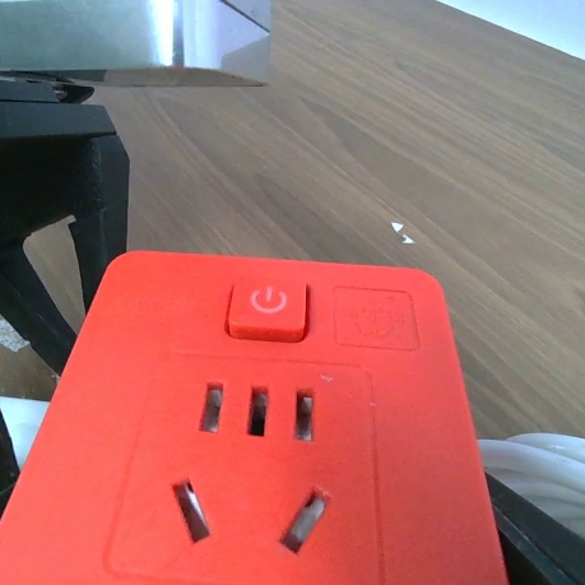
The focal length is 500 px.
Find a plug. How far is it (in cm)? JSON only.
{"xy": [258, 445], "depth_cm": 6.4}
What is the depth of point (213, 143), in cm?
27.6
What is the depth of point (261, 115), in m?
0.297
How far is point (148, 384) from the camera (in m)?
0.070
